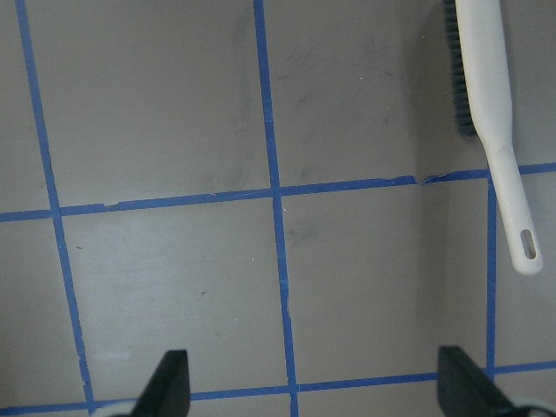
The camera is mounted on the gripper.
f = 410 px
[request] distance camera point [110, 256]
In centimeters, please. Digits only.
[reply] 46.0
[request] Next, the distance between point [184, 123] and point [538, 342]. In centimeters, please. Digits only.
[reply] 47.8
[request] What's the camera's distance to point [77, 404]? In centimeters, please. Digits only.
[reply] 49.1
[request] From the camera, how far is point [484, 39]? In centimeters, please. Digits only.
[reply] 37.2
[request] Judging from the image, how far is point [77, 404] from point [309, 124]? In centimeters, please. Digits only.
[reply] 43.0
